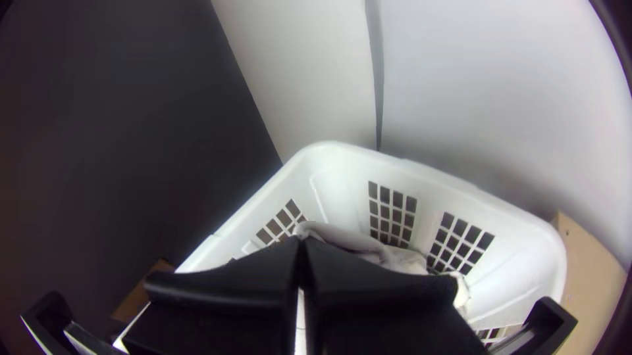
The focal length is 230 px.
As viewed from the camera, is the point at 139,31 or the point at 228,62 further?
the point at 228,62

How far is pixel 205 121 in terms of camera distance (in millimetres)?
748

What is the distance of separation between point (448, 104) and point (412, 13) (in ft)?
0.57

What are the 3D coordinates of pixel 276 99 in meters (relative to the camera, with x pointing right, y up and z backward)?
(-0.085, 0.293, -0.769)

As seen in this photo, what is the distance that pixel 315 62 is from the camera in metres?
0.51

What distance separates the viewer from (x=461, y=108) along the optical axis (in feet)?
1.03

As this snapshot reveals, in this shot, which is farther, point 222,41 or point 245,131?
point 245,131

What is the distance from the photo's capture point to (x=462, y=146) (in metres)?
0.36

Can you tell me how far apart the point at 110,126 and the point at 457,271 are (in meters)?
0.92

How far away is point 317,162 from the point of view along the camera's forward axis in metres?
0.38

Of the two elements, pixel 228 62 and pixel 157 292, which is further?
pixel 228 62

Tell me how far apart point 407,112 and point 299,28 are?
31.8 centimetres

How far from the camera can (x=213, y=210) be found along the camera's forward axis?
0.89 metres

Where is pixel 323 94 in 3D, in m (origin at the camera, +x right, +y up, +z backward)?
(0.064, 0.237, -0.581)

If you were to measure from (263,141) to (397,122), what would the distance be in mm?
654

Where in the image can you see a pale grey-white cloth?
(345, 238)

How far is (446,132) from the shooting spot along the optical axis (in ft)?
1.22

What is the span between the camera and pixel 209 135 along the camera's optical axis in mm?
779
